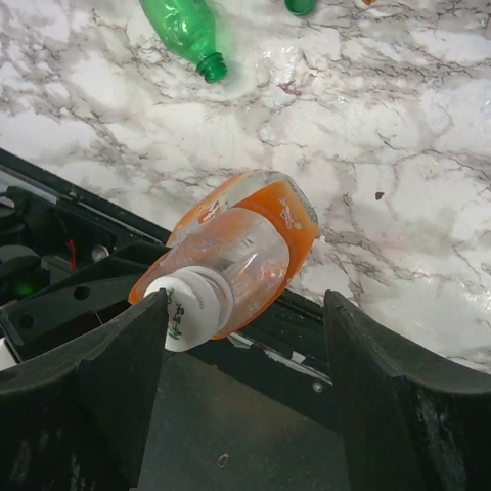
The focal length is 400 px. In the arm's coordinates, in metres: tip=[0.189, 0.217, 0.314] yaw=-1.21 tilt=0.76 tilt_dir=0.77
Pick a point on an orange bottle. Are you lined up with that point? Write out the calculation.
Orange bottle: at (233, 260)
Spot straight below the gripper: (293, 266)
Error right in the picture ≈ -0.021 m
Error up in the picture ≈ 0.007 m
Picture right, in the arm's axes = (cos(yaw), sin(yaw)) = (cos(-1.21), sin(-1.21)) = (0.353, -0.936)
Picture up, in the arm's axes = (-sin(yaw), cos(yaw)) = (0.936, 0.353)
Move = error right × picture right + error up × picture up = -0.021 × (0.353, -0.936) + 0.007 × (0.936, 0.353) = (-0.001, 0.022) m
New position = tip + move = (0.189, 0.217) + (-0.001, 0.022) = (0.188, 0.239) m
Length of the move = √((-0.001)² + 0.022²) = 0.022 m
Lined up (within 0.02 m)? 0.022 ≥ 0.02, so no
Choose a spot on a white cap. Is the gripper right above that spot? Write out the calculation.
White cap: at (194, 307)
Spot straight below the gripper: (293, 266)
Error right in the picture ≈ -0.018 m
Error up in the picture ≈ -0.002 m
Picture right, in the arm's axes = (cos(yaw), sin(yaw)) = (cos(-1.21), sin(-1.21)) = (0.353, -0.936)
Picture up, in the arm's axes = (-sin(yaw), cos(yaw)) = (0.936, 0.353)
Move = error right × picture right + error up × picture up = -0.018 × (0.353, -0.936) + (-0.002) × (0.936, 0.353) = (-0.008, 0.016) m
New position = tip + move = (0.189, 0.217) + (-0.008, 0.016) = (0.181, 0.233) m
Length of the move = √((-0.008)² + 0.016²) = 0.018 m
Lined up (within 0.02 m)? 0.018 < 0.02, so yes
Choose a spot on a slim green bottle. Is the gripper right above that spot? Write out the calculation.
Slim green bottle: at (183, 23)
Spot straight below the gripper: (293, 266)
Error right in the picture ≈ -0.167 m
Error up in the picture ≈ 0.197 m
Picture right, in the arm's axes = (cos(yaw), sin(yaw)) = (cos(-1.21), sin(-1.21)) = (0.353, -0.936)
Picture up, in the arm's axes = (-sin(yaw), cos(yaw)) = (0.936, 0.353)
Move = error right × picture right + error up × picture up = -0.167 × (0.353, -0.936) + 0.197 × (0.936, 0.353) = (0.125, 0.226) m
New position = tip + move = (0.189, 0.217) + (0.125, 0.226) = (0.314, 0.443) m
Length of the move = √(0.125² + 0.226²) = 0.258 m
Lined up (within 0.02 m)? 0.258 ≥ 0.02, so no
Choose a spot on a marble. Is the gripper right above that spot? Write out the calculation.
Marble: at (427, 120)
Spot straight below the gripper: (293, 266)
Error right in the picture ≈ 0.063 m
Error up in the picture ≈ 0.095 m
Picture right, in the arm's axes = (cos(yaw), sin(yaw)) = (cos(-1.21), sin(-1.21)) = (0.353, -0.936)
Picture up, in the arm's axes = (-sin(yaw), cos(yaw)) = (0.936, 0.353)
Move = error right × picture right + error up × picture up = 0.063 × (0.353, -0.936) + 0.095 × (0.936, 0.353) = (0.111, -0.025) m
New position = tip + move = (0.189, 0.217) + (0.111, -0.025) = (0.300, 0.192) m
Length of the move = √(0.111² + (-0.025)²) = 0.114 m
Lined up (within 0.02 m)? 0.114 ≥ 0.02, so no
